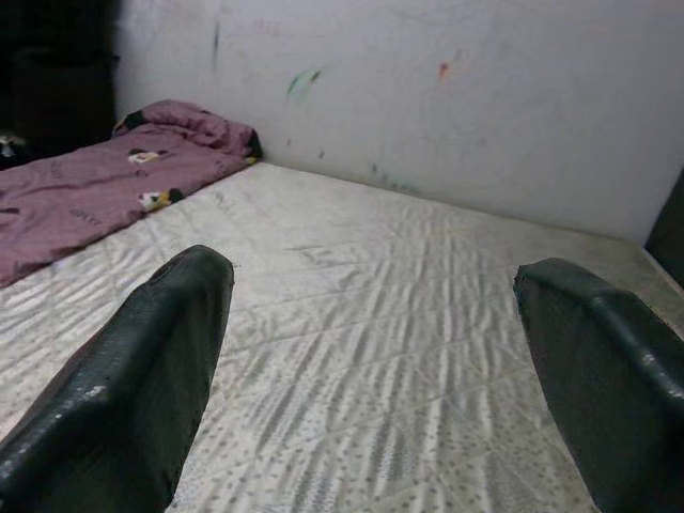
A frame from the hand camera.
How far is the surface at <615, 336> from where the picture was taken, in millimeters? Return JSON.

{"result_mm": 69}

In this picture, how far from the camera is the surface at <309, 187>, in millimeters? Return JSON.

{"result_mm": 1337}

For this photo, is the surface at <286, 470> or the surface at <449, 289> closer to the camera? Return JSON.

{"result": "surface at <286, 470>"}

